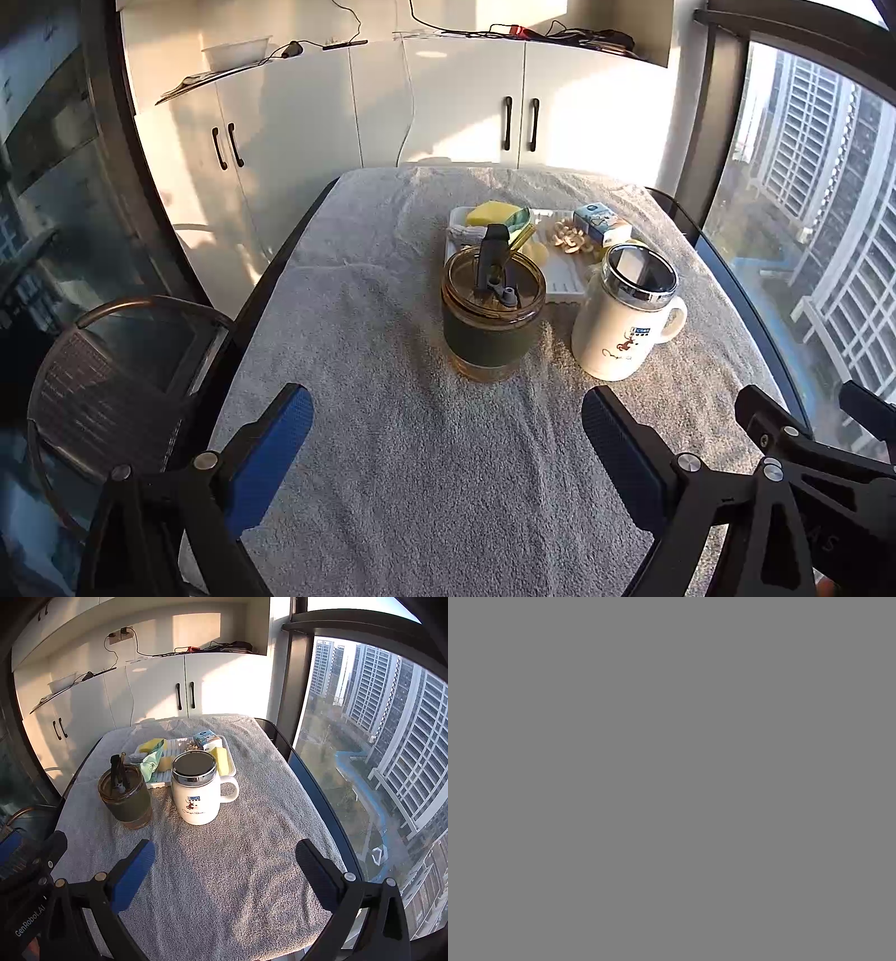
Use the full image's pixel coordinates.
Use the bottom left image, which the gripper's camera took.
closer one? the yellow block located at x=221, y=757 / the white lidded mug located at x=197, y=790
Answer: The white lidded mug
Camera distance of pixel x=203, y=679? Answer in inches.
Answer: Roughly 24.8 inches
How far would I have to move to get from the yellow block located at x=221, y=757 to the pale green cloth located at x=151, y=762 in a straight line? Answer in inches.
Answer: Roughly 6.5 inches
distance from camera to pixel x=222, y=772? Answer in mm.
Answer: Roughly 365 millimetres
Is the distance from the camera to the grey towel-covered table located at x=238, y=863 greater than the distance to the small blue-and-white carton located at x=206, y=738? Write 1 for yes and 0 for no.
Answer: 0
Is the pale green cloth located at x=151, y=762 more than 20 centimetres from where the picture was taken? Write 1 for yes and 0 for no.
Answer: 1
